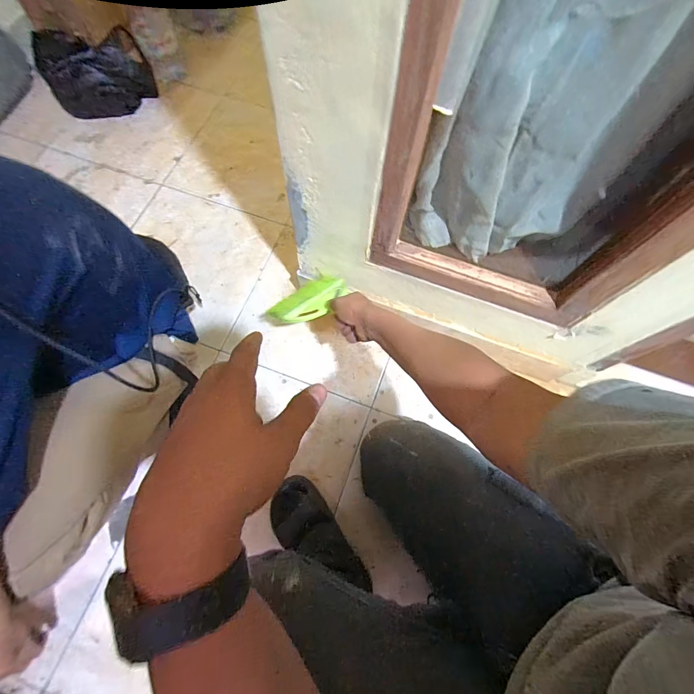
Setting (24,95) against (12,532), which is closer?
(12,532)

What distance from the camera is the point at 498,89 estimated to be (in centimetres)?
39.1

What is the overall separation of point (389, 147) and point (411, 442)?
1.532 ft

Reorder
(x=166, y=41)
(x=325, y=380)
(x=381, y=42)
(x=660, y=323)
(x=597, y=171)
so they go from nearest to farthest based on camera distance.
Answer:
(x=381, y=42), (x=597, y=171), (x=660, y=323), (x=325, y=380), (x=166, y=41)

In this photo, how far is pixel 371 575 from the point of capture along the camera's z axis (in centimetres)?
73.0

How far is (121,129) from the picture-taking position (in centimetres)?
117.1

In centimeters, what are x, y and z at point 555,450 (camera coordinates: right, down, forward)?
(15.2, 7.5, 25.6)

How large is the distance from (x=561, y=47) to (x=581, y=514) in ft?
1.48

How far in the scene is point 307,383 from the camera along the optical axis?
865mm

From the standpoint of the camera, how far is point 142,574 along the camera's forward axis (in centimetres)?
16.3

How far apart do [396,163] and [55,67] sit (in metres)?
1.27

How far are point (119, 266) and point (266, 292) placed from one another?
464 mm

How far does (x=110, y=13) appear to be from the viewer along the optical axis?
1.21m

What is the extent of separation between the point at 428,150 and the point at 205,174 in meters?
0.87

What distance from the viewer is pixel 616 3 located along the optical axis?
331mm

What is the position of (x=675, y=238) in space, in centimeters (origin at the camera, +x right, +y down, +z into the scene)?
(40.2, -13.2, 43.2)

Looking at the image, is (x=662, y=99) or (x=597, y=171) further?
(x=597, y=171)

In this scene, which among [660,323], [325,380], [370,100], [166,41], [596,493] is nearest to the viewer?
[596,493]

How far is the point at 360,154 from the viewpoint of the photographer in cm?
49.2

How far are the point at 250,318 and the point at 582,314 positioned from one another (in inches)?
29.04

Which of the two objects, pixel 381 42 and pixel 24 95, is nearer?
pixel 381 42

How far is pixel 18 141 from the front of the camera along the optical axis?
1.18 metres

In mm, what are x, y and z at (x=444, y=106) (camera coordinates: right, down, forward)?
(116, -288, 421)
